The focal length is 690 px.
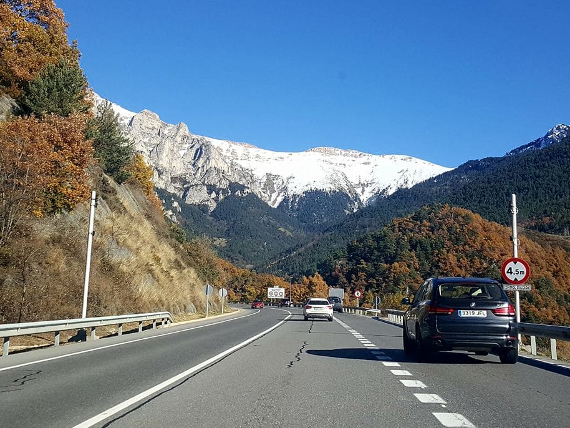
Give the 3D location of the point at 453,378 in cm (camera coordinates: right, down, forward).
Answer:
(302, 295, 1258)

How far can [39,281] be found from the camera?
28187 mm

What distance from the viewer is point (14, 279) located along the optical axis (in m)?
27.6

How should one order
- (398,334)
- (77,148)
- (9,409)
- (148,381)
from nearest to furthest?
1. (9,409)
2. (148,381)
3. (398,334)
4. (77,148)

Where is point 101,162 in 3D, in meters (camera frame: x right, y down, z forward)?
(-13.94, -3.91, 51.87)

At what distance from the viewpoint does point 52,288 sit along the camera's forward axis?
2894cm

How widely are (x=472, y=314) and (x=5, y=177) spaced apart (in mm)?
23233

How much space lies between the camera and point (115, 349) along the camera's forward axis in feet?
59.5

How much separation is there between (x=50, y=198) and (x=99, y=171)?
13834 millimetres

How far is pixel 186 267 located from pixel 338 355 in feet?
155

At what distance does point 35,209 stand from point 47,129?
169 inches

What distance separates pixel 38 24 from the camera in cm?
4396

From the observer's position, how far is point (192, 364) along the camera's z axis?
14.3 meters

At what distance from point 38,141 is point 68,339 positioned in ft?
38.6

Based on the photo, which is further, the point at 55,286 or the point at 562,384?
the point at 55,286

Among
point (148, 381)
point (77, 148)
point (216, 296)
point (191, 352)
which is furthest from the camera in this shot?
point (216, 296)

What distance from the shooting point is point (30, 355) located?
1621cm

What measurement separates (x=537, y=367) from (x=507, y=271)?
7466mm

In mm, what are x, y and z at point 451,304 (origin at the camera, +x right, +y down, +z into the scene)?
(3467, 1864, 14447)

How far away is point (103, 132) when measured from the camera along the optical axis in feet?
180

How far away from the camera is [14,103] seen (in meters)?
41.7

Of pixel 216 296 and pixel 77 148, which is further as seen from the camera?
pixel 216 296

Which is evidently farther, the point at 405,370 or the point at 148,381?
the point at 405,370
